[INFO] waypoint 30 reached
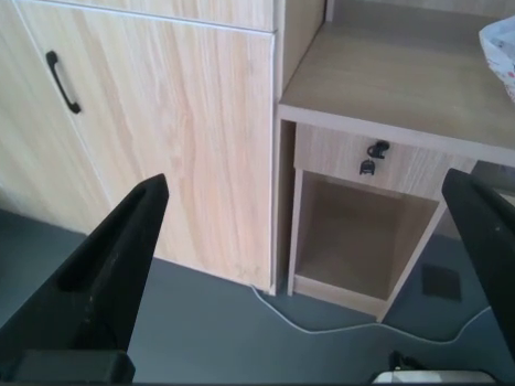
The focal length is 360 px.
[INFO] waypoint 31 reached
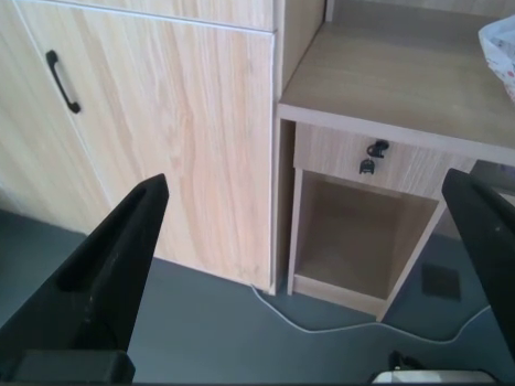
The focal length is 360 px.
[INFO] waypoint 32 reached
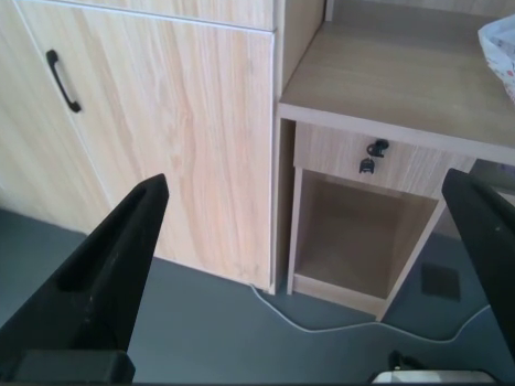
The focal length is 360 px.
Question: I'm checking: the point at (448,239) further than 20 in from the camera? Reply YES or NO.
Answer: YES

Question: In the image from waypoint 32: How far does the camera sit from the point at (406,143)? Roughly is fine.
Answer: 21 in

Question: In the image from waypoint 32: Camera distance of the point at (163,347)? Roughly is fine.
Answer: 36 in

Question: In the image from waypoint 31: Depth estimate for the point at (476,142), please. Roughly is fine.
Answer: 19 in

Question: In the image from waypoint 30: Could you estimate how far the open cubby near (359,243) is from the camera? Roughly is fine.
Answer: 38 in

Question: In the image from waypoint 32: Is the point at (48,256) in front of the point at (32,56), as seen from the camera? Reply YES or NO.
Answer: NO

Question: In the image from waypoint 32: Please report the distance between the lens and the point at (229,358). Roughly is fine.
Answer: 35 in

